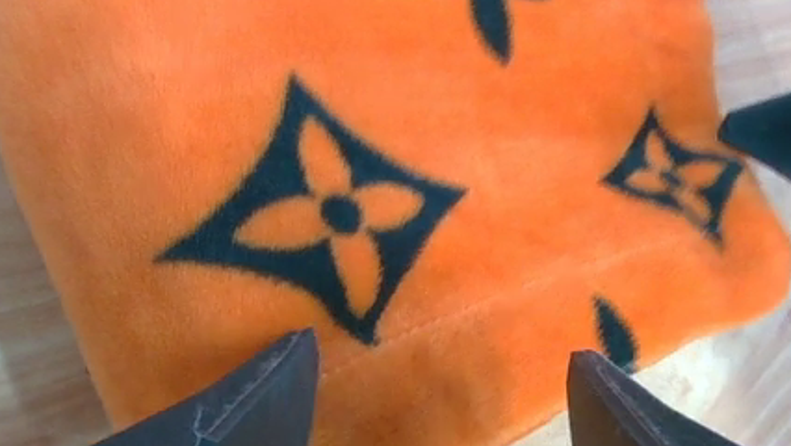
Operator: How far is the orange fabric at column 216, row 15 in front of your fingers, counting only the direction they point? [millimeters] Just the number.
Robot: 59
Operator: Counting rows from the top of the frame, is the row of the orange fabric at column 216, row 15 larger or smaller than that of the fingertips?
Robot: smaller
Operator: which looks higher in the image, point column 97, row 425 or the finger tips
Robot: the finger tips
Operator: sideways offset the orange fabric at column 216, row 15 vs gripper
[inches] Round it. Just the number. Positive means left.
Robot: +2
